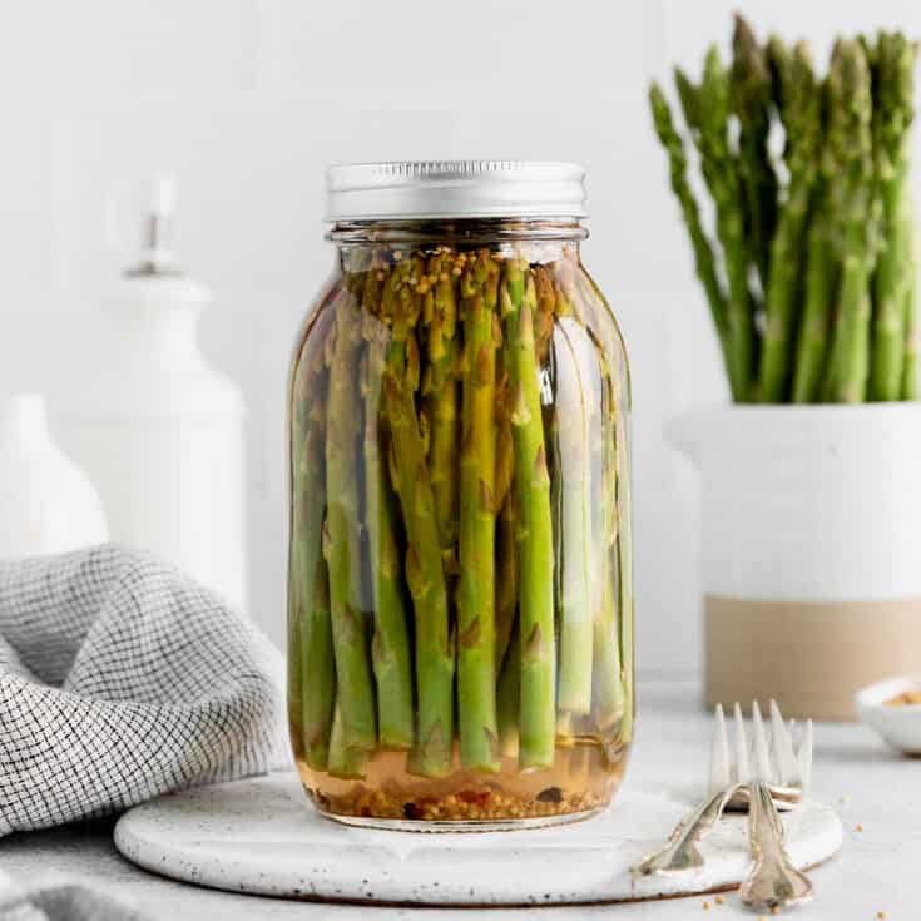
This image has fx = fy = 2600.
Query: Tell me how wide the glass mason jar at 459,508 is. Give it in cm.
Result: My estimate is 9.0 centimetres.
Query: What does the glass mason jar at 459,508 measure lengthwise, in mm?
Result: I'd say 177 millimetres.
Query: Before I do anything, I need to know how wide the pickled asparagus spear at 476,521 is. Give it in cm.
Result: It measures about 0.9 centimetres.
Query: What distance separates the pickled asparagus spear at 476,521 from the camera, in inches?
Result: About 27.0 inches from the camera.
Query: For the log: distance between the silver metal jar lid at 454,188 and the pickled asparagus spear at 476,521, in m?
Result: It comes to 0.089 metres.
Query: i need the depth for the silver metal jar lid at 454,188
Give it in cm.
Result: The silver metal jar lid at 454,188 sits about 69.1 centimetres away.
